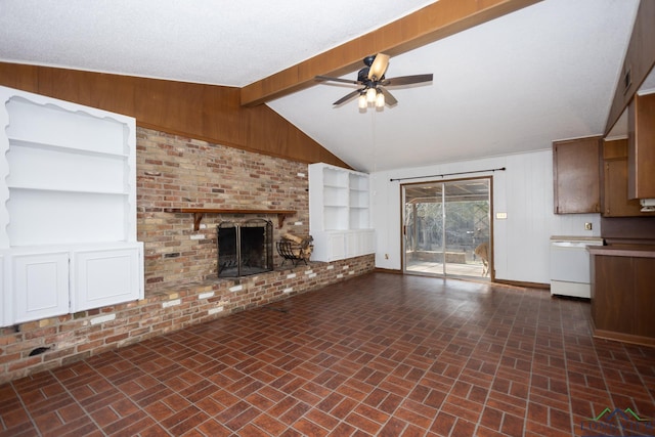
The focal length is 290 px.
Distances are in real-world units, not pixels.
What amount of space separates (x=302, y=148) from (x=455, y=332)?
4027 millimetres

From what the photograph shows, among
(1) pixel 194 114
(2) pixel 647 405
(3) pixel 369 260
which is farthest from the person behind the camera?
(3) pixel 369 260

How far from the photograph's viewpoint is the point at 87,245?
2875 millimetres

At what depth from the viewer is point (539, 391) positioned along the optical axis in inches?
86.1

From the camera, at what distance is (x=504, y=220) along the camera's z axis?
224 inches

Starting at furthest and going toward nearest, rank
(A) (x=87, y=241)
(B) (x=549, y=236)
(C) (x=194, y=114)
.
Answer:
(B) (x=549, y=236), (C) (x=194, y=114), (A) (x=87, y=241)

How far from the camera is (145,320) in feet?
10.5

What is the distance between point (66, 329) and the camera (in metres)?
2.68

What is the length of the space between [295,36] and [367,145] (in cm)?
317

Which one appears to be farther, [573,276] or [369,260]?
[369,260]

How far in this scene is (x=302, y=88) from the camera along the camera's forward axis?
388 cm

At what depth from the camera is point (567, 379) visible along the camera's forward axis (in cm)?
234

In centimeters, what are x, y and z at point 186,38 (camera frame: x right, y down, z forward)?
(-132, -169, 273)

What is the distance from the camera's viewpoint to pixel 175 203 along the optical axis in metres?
3.75

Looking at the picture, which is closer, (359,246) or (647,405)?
(647,405)

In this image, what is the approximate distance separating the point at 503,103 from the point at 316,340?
4.00 meters

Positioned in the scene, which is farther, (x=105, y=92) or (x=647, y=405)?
(x=105, y=92)

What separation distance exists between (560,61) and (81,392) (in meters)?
5.48

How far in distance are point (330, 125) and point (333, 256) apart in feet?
8.13

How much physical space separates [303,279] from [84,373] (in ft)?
10.2

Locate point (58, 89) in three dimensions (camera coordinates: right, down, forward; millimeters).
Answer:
(-2632, -1263, 2854)

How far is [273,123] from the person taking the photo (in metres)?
5.07

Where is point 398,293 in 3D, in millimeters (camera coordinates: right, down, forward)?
(1238, 1301, 5070)
